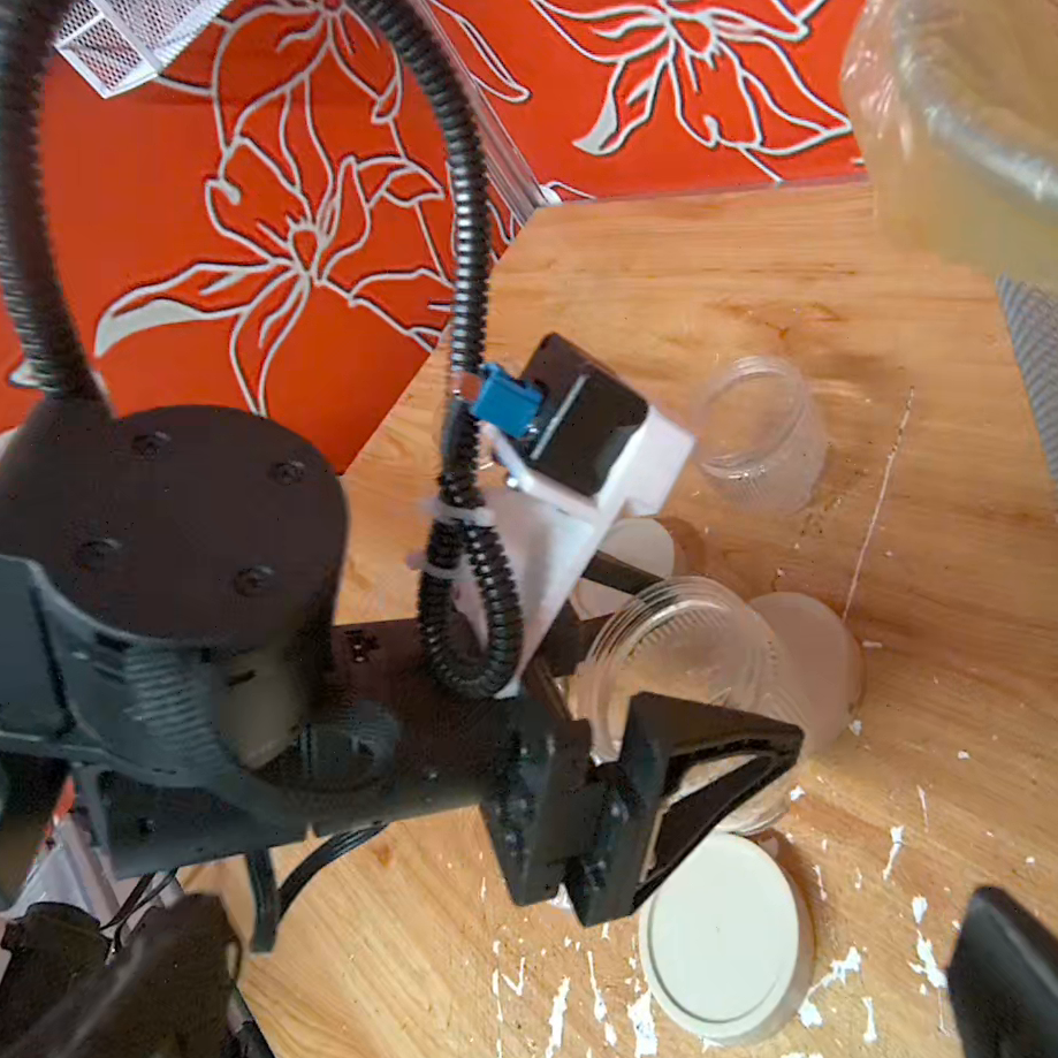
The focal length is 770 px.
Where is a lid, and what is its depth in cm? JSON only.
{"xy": [727, 937], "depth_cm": 35.8}
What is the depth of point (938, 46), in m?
0.19
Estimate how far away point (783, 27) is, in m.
0.61
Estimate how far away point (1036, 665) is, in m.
0.36
